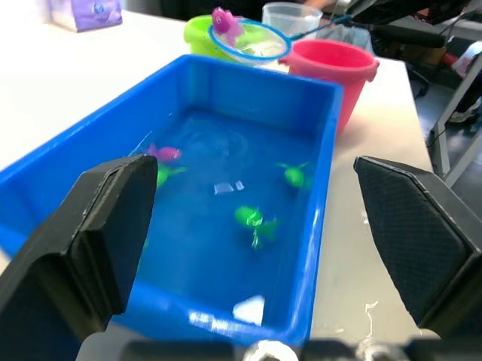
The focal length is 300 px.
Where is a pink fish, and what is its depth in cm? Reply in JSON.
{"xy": [168, 153], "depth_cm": 30.0}
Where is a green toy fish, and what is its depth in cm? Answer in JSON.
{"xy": [164, 172], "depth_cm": 27.8}
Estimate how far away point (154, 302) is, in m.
0.126
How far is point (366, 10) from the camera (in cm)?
30.7
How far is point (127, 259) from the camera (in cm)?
7.0
